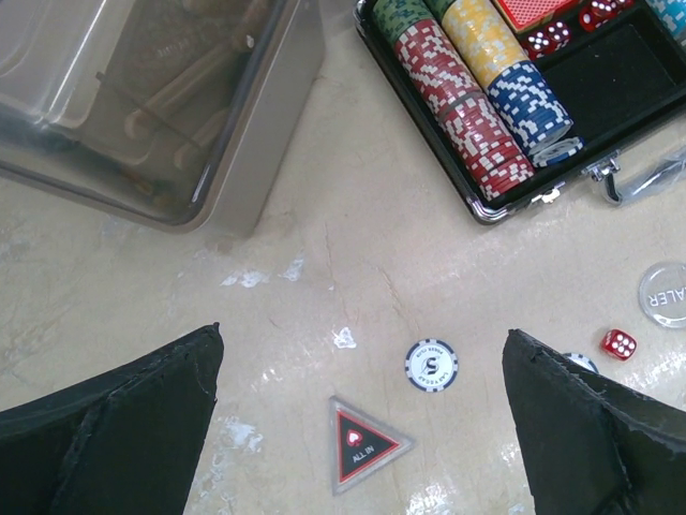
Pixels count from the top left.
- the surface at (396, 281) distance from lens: 36 cm
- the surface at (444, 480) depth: 34 cm
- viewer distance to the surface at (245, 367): 37 cm
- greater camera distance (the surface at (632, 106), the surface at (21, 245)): The surface at (21, 245)
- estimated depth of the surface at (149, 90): 23 cm
